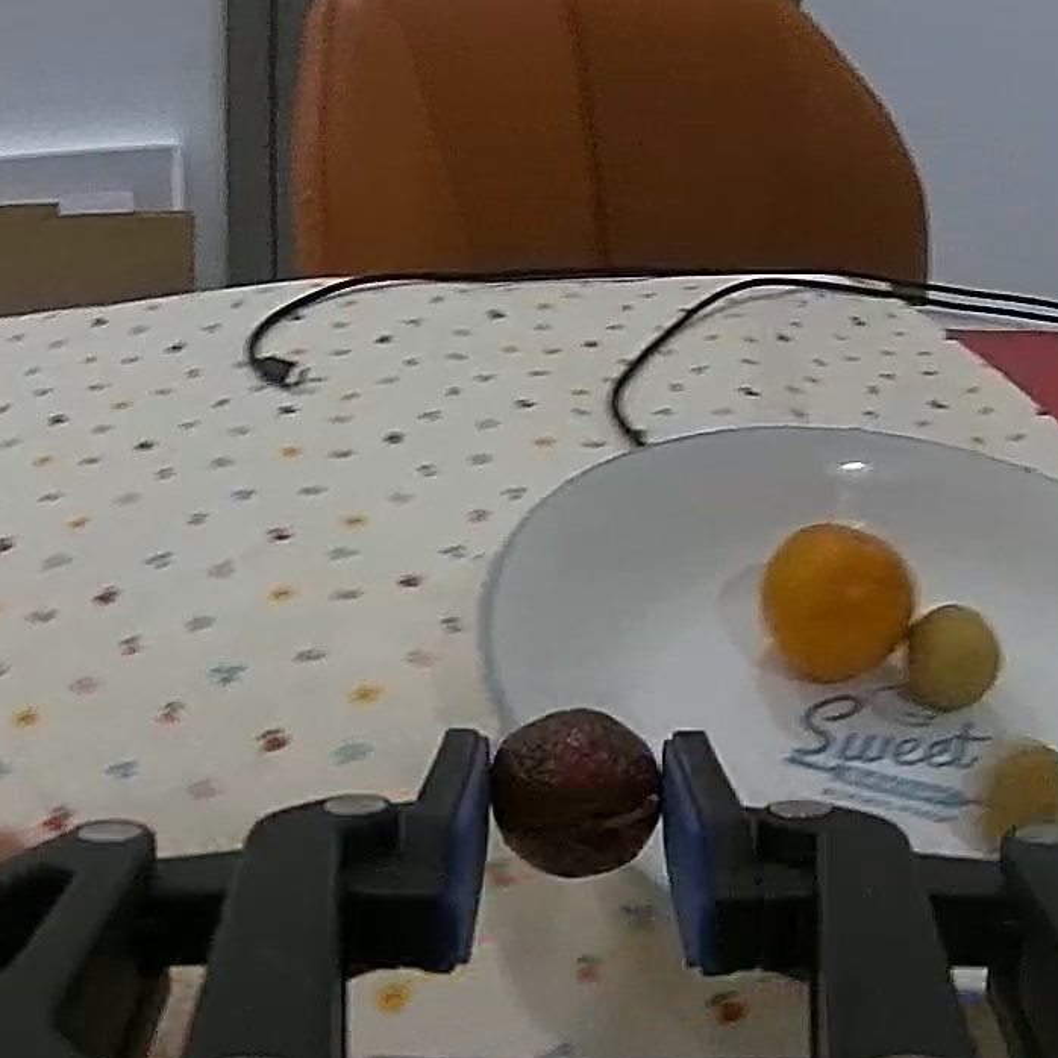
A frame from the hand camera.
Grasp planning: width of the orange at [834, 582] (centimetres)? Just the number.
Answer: 4
